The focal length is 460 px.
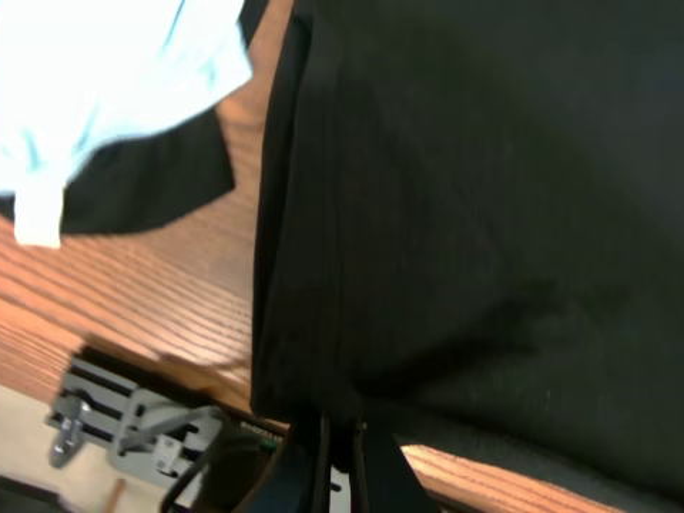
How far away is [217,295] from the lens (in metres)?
0.334

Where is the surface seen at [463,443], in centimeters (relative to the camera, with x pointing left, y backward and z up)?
(-9.1, -34.3, -14.0)

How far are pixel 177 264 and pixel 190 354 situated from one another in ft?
0.224

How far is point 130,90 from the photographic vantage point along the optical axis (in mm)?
281

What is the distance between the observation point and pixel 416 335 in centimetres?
32.4

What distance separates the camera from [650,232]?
31.6cm

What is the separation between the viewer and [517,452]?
1.126 ft

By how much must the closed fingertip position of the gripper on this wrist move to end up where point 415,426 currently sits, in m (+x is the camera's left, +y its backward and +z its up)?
(-0.054, -0.246, -0.092)

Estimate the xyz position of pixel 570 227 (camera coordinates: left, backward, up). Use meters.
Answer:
(-0.156, -0.314, 0.020)

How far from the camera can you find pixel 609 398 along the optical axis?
0.332 m

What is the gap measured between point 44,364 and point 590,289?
1.313 feet

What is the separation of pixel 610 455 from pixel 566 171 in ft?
0.702

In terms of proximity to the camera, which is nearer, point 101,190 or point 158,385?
point 101,190

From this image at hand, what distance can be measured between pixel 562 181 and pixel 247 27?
0.229m

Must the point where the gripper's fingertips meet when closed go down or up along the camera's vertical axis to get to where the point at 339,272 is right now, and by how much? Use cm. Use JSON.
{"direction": "up", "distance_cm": 2.3}

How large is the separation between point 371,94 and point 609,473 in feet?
1.080

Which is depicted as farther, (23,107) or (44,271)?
(44,271)

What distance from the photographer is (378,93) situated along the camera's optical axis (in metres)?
0.298

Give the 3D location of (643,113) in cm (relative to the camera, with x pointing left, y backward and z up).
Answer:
(-19.9, -30.0, 9.4)

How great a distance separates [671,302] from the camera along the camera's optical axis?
0.325 metres

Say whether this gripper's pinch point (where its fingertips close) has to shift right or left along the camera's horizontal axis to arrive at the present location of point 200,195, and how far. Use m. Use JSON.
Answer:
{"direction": "left", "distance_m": 0.096}

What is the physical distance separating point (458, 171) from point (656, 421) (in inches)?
9.37

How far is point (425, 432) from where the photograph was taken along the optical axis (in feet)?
1.122

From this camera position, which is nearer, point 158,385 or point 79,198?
point 79,198

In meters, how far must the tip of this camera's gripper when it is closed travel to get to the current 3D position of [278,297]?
0.233
